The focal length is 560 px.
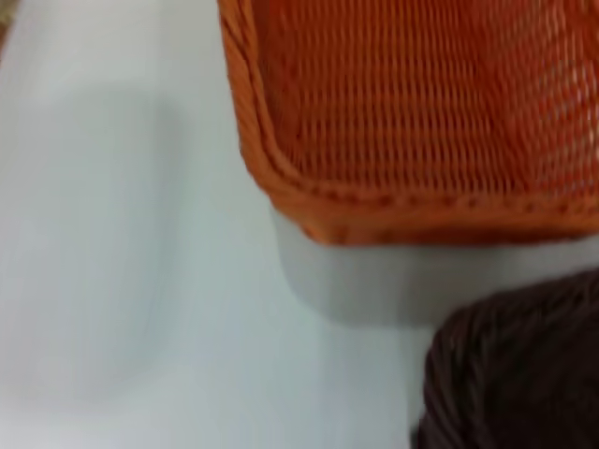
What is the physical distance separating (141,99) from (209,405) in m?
0.170

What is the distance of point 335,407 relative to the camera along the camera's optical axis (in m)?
0.253

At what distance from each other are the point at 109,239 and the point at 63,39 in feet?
0.436

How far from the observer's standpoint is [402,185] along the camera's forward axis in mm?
304

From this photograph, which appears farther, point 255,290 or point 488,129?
point 488,129

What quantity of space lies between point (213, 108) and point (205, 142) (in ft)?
0.081

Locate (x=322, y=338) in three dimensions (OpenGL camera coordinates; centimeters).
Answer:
(0.8, -5.3, -26.7)

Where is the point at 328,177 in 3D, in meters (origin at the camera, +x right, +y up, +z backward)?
(0.013, 0.026, -0.303)

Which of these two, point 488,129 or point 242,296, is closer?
point 242,296

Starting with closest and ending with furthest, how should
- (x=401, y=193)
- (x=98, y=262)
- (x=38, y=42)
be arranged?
(x=401, y=193), (x=98, y=262), (x=38, y=42)

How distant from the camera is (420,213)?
0.670 ft

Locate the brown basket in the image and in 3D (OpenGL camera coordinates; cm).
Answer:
(516, 375), at (9.6, -6.9, -26.2)

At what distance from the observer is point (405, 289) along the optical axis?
28.7cm

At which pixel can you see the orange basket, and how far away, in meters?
(421, 111), 0.335 meters

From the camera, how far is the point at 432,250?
0.300 m

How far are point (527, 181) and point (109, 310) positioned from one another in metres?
0.229

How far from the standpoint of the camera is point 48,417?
0.768 feet

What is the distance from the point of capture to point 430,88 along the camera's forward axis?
13.65 inches

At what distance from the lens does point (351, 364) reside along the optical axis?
26.4 cm
